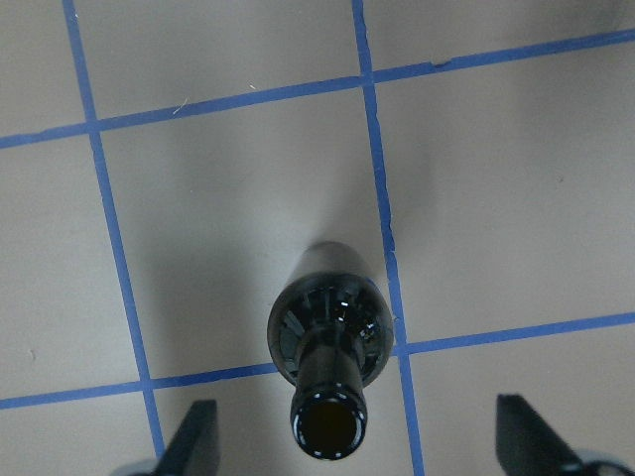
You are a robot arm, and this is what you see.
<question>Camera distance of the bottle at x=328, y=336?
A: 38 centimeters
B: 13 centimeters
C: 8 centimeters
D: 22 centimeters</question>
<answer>D</answer>
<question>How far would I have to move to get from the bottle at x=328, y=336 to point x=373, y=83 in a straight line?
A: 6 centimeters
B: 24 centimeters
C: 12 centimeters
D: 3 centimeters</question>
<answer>B</answer>
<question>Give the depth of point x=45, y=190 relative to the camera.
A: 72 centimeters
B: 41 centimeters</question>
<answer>B</answer>
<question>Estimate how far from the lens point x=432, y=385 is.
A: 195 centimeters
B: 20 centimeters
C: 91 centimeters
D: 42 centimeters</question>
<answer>D</answer>
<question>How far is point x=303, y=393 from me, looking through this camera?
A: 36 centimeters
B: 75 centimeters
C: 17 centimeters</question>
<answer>C</answer>
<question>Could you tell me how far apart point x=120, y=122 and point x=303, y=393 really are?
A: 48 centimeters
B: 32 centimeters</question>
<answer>B</answer>
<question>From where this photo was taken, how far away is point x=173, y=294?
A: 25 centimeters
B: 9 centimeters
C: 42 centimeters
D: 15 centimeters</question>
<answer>C</answer>
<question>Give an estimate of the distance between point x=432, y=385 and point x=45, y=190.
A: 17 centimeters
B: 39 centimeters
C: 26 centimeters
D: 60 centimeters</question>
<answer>B</answer>
